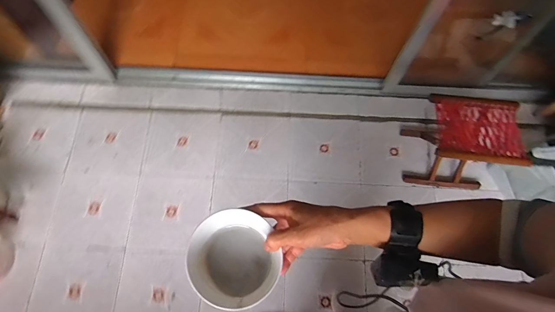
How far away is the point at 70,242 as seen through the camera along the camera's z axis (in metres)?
1.275

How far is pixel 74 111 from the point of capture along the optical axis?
4.778ft

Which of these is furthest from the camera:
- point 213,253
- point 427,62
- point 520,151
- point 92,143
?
point 427,62

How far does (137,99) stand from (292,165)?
0.722 meters

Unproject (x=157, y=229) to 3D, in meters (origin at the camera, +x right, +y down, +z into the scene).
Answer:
(-0.458, 0.278, 1.312)

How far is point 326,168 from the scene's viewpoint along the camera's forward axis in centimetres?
143.2

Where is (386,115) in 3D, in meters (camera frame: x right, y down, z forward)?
(0.474, -0.178, 1.500)

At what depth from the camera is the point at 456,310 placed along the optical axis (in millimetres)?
330

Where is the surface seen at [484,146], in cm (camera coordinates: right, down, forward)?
(71.5, -3.2, 118.9)

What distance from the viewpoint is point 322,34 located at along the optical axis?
1.585 metres

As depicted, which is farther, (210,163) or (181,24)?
(181,24)

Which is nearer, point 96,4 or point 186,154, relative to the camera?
point 186,154

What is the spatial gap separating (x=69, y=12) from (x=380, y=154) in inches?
49.83

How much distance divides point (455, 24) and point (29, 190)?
203.4cm

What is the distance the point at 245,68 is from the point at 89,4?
0.809 meters

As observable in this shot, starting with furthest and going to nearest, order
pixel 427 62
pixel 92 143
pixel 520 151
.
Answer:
1. pixel 427 62
2. pixel 92 143
3. pixel 520 151

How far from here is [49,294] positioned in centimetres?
119.1

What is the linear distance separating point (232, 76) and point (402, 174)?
840 mm

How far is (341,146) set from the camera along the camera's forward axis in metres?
1.464

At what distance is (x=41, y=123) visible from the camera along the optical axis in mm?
1444

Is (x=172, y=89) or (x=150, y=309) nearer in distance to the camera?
(x=150, y=309)

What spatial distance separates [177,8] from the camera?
1699 millimetres

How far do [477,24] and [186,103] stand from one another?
139.7 centimetres
